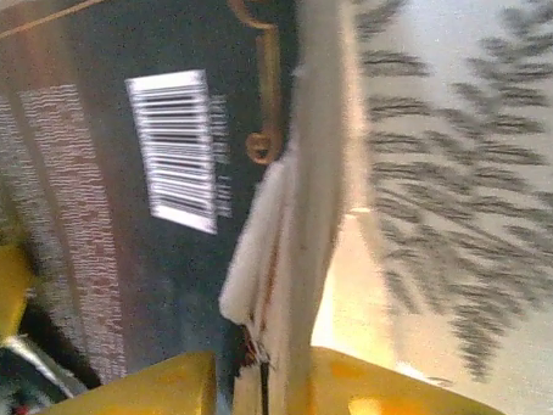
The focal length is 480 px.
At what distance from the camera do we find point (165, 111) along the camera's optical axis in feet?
0.349

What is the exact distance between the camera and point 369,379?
0.254ft

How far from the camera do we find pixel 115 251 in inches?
5.80

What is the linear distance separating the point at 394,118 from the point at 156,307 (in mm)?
98

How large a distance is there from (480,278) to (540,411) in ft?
0.087

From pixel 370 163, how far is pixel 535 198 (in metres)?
0.026

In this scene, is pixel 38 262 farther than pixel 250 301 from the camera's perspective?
Yes

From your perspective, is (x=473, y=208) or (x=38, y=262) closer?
(x=473, y=208)

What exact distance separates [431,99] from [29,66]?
0.122 m

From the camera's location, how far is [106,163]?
0.427 feet

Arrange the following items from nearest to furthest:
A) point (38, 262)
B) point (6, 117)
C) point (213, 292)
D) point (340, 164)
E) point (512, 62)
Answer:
point (512, 62)
point (340, 164)
point (213, 292)
point (6, 117)
point (38, 262)

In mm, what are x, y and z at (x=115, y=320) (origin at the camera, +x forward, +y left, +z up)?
(171, 59, -41)

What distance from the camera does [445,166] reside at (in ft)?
0.251

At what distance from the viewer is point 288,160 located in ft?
0.289

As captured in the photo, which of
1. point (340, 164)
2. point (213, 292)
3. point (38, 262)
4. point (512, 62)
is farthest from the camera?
point (38, 262)

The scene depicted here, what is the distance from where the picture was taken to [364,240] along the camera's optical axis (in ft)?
0.303

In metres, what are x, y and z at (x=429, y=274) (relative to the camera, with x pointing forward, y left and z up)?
(0.087, -0.027, -0.012)

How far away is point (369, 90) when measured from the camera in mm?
79

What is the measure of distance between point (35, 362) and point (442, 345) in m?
0.244

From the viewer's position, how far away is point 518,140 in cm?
6.8

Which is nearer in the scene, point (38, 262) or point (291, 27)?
point (291, 27)

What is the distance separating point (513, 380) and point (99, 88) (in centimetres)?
11.2

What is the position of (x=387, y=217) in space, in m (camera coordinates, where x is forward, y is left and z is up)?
(0.087, -0.020, -0.002)
